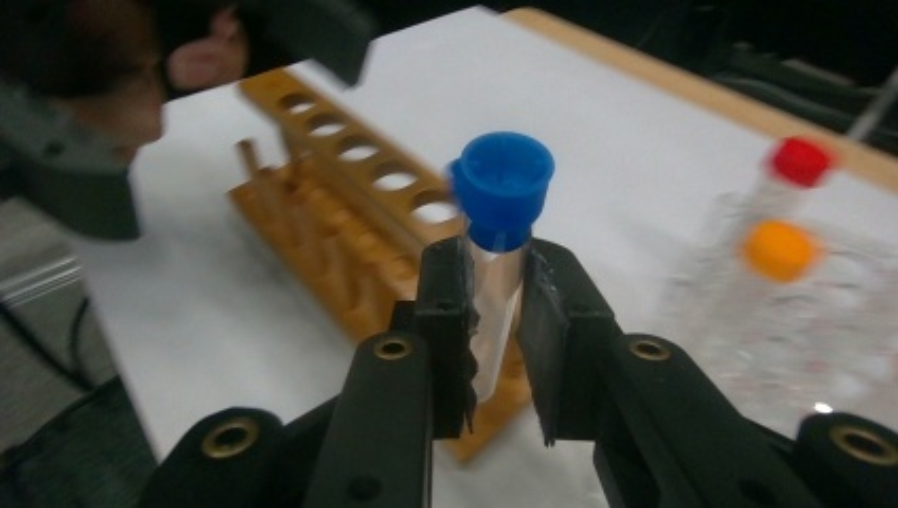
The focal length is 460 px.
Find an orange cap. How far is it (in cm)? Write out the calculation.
Location: (780, 248)
Opposite edges: (762, 276), (795, 227)
Apparent span = sqrt((795 - 762)**2 + (276 - 227)**2) = 59 px
True span ~ 2.0 cm
Distance from the camera = focal length * true span / apparent span = 460 * 2.0 / 59 = 15.6 cm
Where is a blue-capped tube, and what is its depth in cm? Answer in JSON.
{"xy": [503, 168], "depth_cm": 6.8}
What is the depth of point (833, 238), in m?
0.22
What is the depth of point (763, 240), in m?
0.15
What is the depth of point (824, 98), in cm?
169.7
